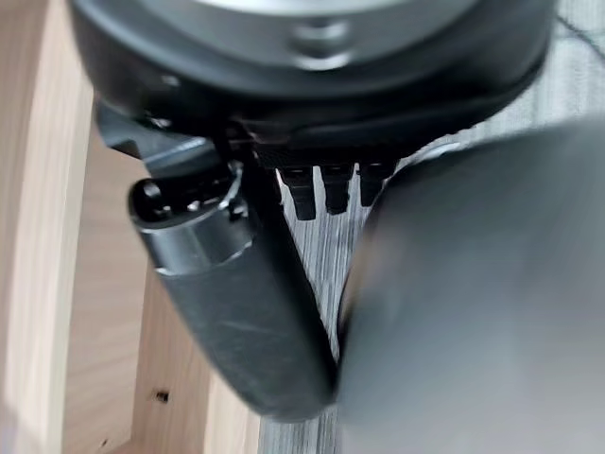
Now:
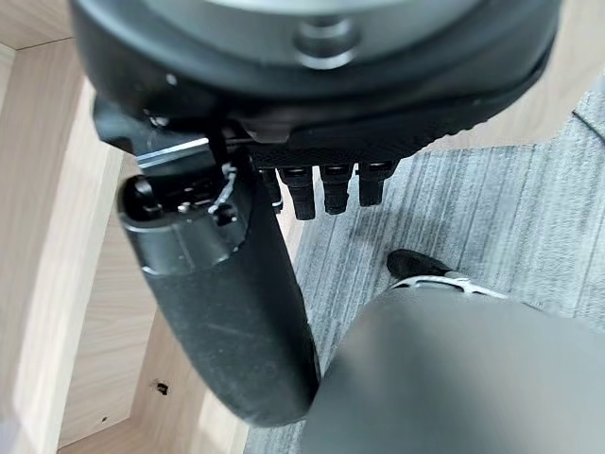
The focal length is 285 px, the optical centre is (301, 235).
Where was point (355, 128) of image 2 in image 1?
on the gripper
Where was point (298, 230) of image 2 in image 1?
hidden
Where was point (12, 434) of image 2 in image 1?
[8, 437]
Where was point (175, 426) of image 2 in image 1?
[183, 433]
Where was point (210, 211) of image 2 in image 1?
moved
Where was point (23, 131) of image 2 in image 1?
out of view
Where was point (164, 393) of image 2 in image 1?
[165, 403]
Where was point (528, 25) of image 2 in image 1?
on the gripper
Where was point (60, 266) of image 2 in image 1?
[41, 237]
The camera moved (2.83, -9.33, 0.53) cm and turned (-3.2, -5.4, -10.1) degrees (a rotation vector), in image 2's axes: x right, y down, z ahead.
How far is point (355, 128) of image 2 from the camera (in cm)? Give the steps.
In image 1: it moves with the camera, so can't triangulate
Depth by eye ~ 5.5 cm
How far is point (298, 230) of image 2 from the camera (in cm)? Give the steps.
In image 1: hidden, so can't triangulate
Depth by eye ~ 64.5 cm
